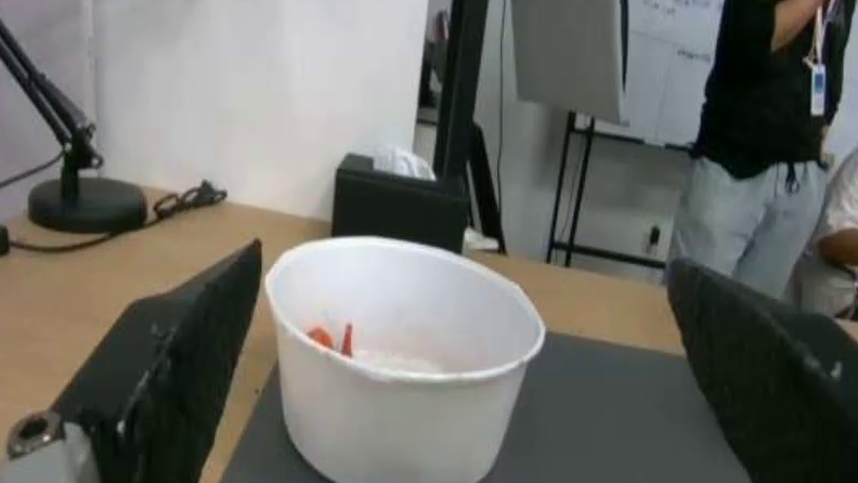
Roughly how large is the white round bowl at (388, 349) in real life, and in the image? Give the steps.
Physical size ≈ 21.9 cm
Endpoints: (334, 481), (431, 247)
Size in pixels = √((431 - 334)² + (481 - 247)²) = 253 px
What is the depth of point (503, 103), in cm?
282.8
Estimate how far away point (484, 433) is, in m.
0.390
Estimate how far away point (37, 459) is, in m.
0.070
